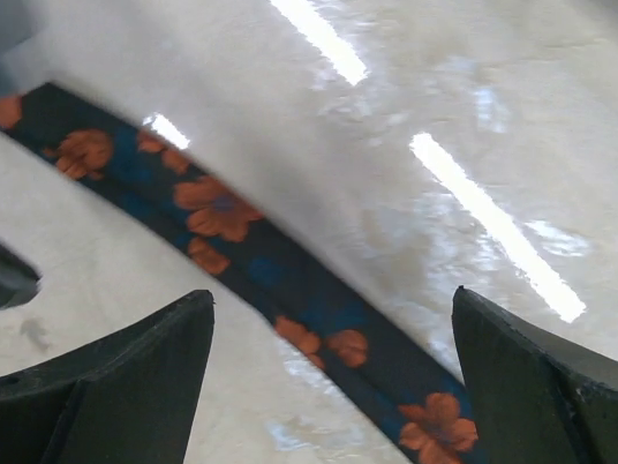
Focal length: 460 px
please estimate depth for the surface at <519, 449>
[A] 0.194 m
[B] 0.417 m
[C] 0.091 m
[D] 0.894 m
[C]

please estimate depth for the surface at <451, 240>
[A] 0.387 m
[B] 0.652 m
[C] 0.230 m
[C]

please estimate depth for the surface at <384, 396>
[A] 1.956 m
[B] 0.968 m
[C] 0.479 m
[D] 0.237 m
[D]

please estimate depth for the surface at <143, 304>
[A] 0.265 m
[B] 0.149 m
[A]

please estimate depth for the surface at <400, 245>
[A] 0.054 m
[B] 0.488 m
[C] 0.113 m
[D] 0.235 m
[D]

